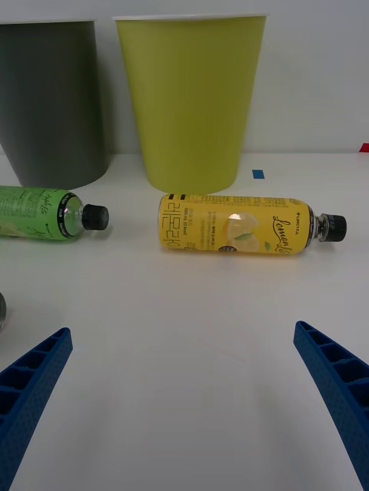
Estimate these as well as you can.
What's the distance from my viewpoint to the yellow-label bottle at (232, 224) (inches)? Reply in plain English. In this image, the depth of the yellow-label bottle at (232, 224) is roughly 12.7 inches.
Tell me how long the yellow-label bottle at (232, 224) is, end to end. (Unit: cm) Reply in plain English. The object referred to as the yellow-label bottle at (232, 224) is roughly 20.7 centimeters long.
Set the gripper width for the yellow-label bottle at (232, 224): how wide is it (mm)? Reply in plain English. Width-wise, the yellow-label bottle at (232, 224) comes in at 61 millimeters.
